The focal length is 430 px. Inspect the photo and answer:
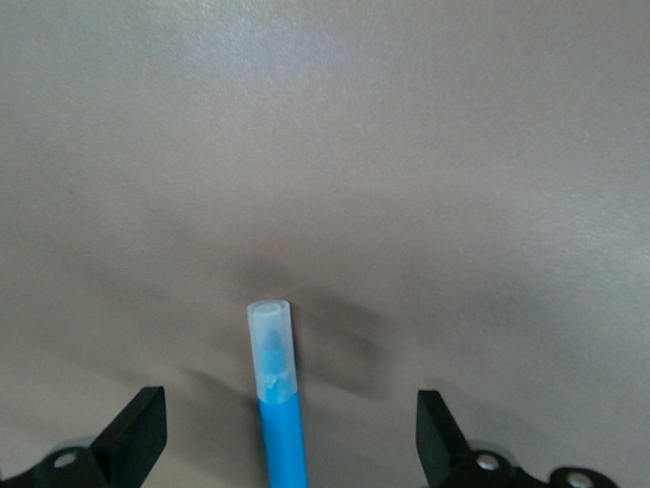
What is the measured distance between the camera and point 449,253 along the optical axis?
15.6 cm

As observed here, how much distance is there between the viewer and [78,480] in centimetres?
9.8

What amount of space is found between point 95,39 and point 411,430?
0.188 meters

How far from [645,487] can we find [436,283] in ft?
0.404

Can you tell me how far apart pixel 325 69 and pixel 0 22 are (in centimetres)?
11.4

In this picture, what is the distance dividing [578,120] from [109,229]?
0.172 meters

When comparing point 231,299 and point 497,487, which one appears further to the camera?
point 231,299

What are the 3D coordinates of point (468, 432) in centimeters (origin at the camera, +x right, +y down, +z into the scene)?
(5.8, 7.6, 17.1)

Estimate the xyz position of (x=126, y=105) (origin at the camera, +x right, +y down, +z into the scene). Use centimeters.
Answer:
(-7.0, -4.9, 15.0)

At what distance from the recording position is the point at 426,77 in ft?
0.471

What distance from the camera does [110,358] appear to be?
172 millimetres

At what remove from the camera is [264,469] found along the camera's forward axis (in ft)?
0.592

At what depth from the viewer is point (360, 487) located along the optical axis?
7.07 inches

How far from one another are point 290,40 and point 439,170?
68mm

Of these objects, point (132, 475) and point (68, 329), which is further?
point (68, 329)

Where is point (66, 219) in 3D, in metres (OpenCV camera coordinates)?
(-0.098, -0.009, 0.160)

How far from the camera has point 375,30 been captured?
0.463 feet

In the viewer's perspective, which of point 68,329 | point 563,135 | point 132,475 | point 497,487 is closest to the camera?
point 497,487

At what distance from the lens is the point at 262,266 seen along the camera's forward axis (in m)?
0.161

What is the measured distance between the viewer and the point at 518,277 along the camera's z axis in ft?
0.514

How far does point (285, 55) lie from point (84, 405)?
0.531ft

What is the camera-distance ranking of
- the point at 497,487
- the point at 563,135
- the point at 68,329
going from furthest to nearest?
the point at 68,329, the point at 563,135, the point at 497,487

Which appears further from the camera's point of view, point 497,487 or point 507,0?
point 507,0
